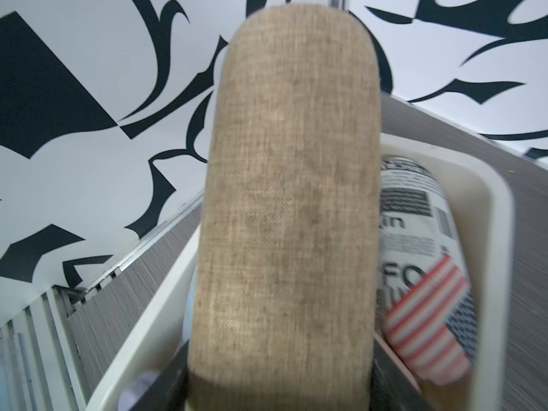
Q: Find out if the tan case at x=286, y=195 is farther than 10cm from the camera
Options: No | Yes
A: No
Q: How far back from the lens is point x=328, y=125?
Options: 15.2cm | 4.5cm | 10.1cm | 6.8cm
A: 6.8cm
Q: Is point x=113, y=332 or point x=385, y=327 the nearer one?
Options: point x=385, y=327 | point x=113, y=332
A: point x=385, y=327
Q: Camera-to-point x=345, y=178 range?
Options: 6.7cm | 3.1cm
A: 6.7cm
Q: I want to know how far point x=58, y=232 is from the camera.
Options: 6.9cm | 37.3cm | 12.1cm | 21.3cm
A: 37.3cm
Q: i need the depth for point x=264, y=329
Options: 0.8cm | 1.6cm | 6.2cm | 3.1cm
A: 6.2cm
Q: depth of point x=303, y=336
Options: 6.1cm | 4.1cm
A: 6.1cm
Q: Can you measure point x=385, y=327 to the tan case at x=286, y=195?
Options: 5.9cm | 12.6cm | 27.2cm
A: 12.6cm
